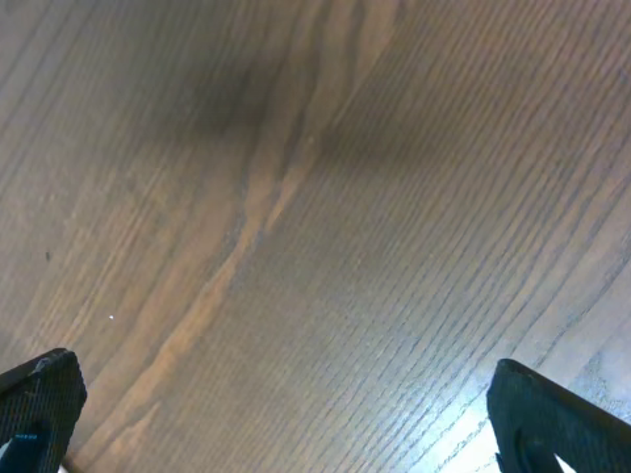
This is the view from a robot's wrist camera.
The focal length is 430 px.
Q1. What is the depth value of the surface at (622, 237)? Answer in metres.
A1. 0.227 metres

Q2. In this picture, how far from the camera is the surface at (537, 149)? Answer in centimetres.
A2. 23.3 centimetres

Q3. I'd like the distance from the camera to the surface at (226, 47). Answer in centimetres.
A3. 27.2 centimetres

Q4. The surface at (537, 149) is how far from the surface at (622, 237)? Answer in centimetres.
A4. 6.0 centimetres

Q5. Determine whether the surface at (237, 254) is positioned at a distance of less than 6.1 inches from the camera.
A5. No

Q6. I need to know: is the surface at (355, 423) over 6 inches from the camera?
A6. Yes

